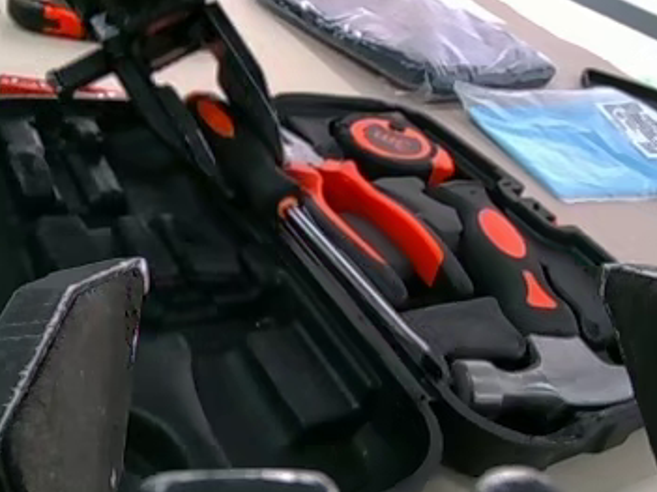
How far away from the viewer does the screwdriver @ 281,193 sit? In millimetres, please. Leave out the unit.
302
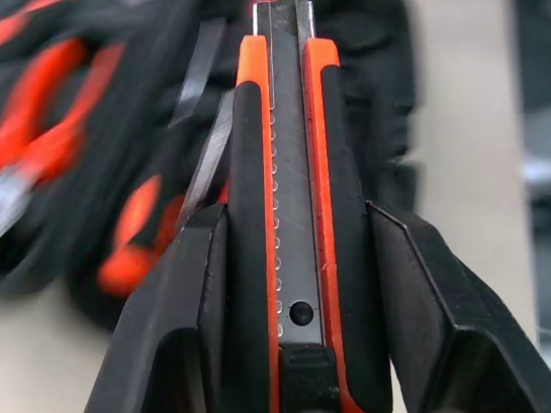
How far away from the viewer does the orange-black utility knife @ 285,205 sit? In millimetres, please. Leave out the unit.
90
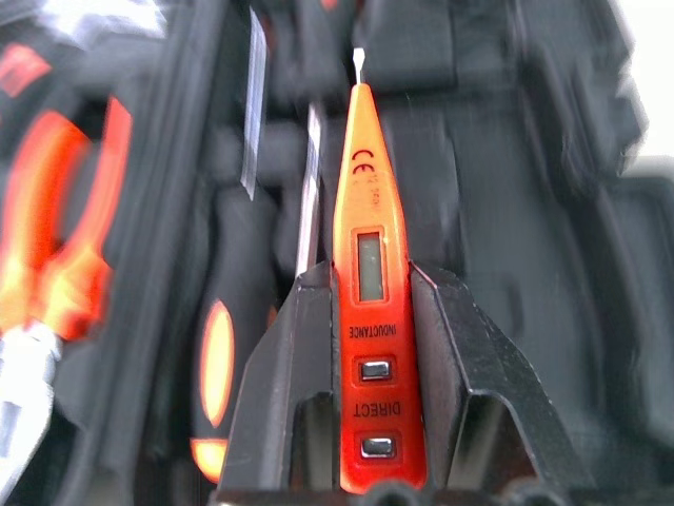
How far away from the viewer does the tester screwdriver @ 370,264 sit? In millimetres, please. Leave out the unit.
89
